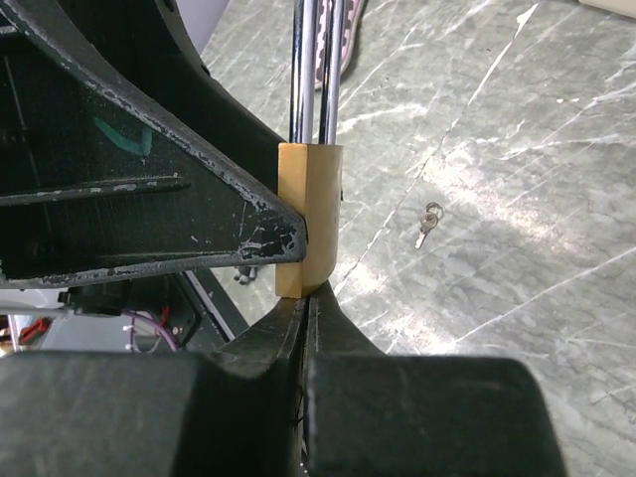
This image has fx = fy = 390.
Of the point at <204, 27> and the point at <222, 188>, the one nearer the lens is the point at <222, 188>.
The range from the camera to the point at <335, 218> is 13 cm.
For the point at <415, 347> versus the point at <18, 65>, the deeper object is the point at <415, 347>.
